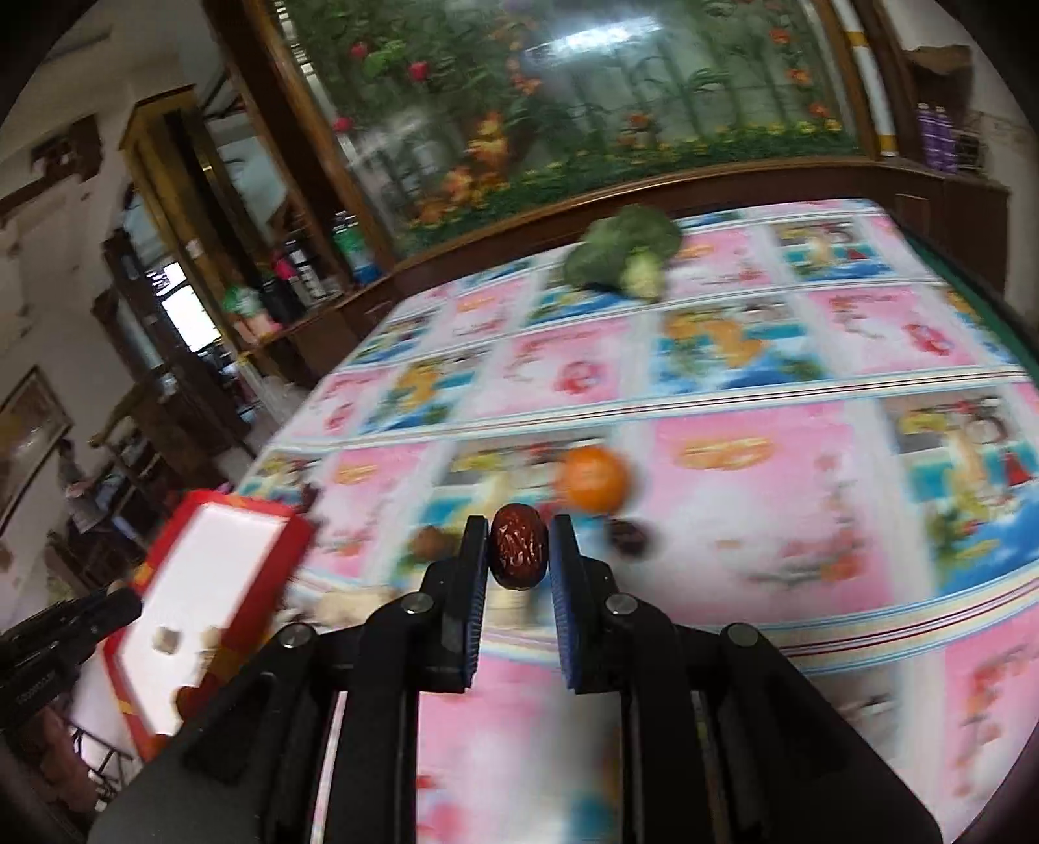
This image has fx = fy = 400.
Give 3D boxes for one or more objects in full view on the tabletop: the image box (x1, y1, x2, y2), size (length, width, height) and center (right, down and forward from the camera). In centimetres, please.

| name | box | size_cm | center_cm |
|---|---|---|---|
| dark brown dried fruit | [607, 519, 651, 559] | [1.8, 1.3, 1.7] | [5.1, 5.5, 17.2] |
| orange fruit | [557, 445, 630, 515] | [3.2, 2.6, 3.2] | [3.8, 3.4, 19.4] |

